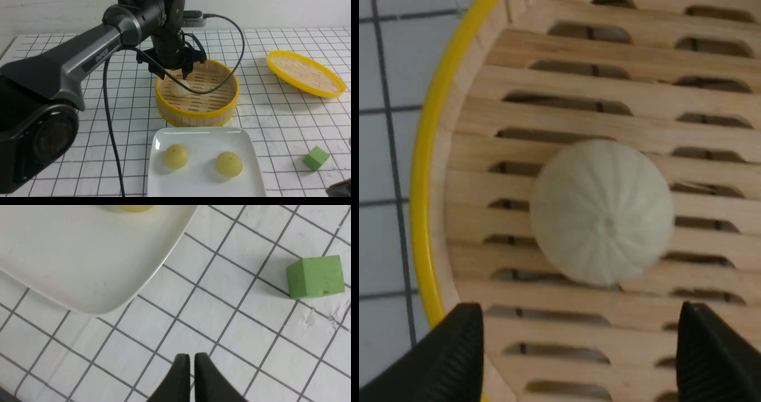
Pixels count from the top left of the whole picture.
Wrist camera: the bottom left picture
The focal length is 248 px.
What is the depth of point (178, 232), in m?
0.247
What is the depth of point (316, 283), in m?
0.222
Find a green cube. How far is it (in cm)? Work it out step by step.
Pixel: (315, 276)
Edge pixels: (312, 257), (318, 297)
Span in pixels = √((318 − 312)² + (297 − 257)²) = 40 px
True span ≈ 3.6 cm
Depth = focal length × true span / span in pixels = 248 × 3.6 / 40 = 22.3 cm
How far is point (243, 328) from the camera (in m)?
0.253
